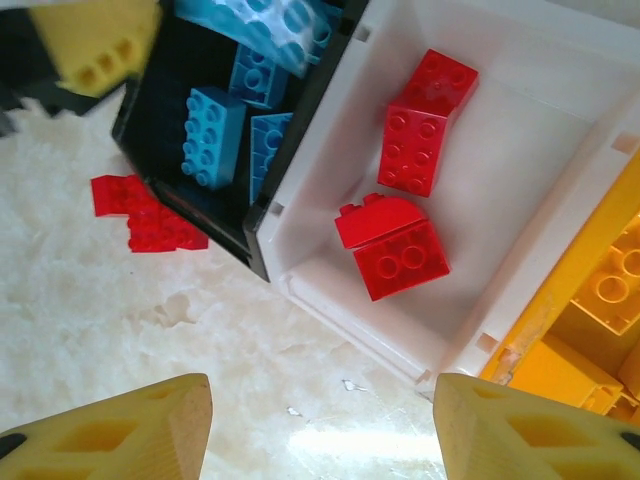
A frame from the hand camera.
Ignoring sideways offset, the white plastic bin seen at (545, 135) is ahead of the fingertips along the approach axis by 5.9 inches.
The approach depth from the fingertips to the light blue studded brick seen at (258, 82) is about 8.3 inches.
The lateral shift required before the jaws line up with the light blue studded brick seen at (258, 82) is 1.6 inches to the left.
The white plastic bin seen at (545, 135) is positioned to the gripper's right.
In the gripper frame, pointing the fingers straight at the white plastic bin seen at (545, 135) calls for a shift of 4.9 inches to the right and 1.3 inches up.
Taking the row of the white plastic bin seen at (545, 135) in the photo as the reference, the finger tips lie below it.
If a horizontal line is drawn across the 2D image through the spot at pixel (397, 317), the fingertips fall below it.
